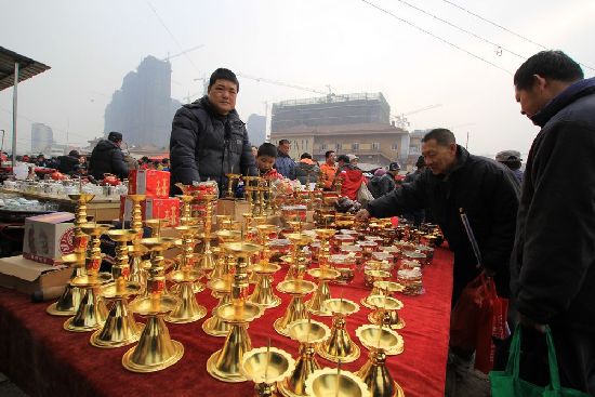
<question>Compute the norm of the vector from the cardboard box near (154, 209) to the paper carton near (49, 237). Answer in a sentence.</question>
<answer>My estimate is 34.3 centimeters.</answer>
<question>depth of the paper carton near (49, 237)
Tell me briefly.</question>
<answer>Roughly 103.5 centimeters from the viewpoint.</answer>
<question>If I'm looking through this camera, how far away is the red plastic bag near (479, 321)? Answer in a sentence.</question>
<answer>The depth is 156.4 centimeters.</answer>
